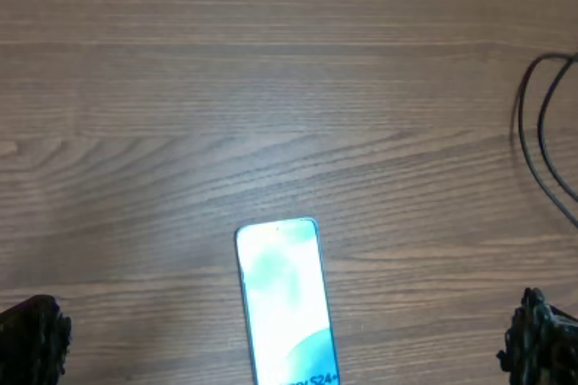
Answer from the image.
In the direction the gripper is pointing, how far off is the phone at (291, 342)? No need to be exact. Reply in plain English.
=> Depth-wise, along the approach, the phone at (291, 342) lies in front of the fingers by 23 centimeters.
